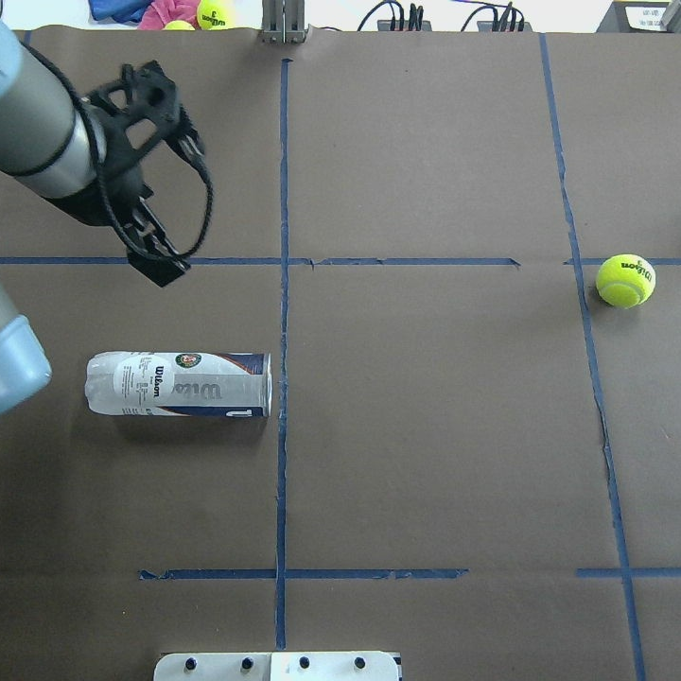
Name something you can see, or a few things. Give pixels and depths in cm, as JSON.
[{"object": "clear tennis ball can", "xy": [118, 382], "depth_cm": 76.2}, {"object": "yellow tennis ball", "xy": [626, 280], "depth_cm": 82.4}, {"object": "yellow tennis ball on cloth", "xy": [212, 15], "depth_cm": 111.9}, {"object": "pink cloth", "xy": [159, 13], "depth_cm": 115.8}, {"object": "blue cloth", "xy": [130, 11], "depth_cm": 117.2}, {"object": "aluminium frame post", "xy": [282, 21], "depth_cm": 99.0}]
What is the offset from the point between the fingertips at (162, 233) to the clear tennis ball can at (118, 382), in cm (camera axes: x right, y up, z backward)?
-6.8, -15.8, -8.9
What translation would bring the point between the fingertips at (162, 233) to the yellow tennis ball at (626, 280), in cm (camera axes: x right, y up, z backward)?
54.7, -3.4, -15.1
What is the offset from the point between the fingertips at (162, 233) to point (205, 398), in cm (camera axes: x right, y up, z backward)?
2.9, -17.8, -10.9
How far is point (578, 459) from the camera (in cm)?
80.3
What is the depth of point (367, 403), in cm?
82.6
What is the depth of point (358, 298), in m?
0.88
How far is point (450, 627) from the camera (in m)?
0.74
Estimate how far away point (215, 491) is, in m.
0.79
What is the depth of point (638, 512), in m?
0.79
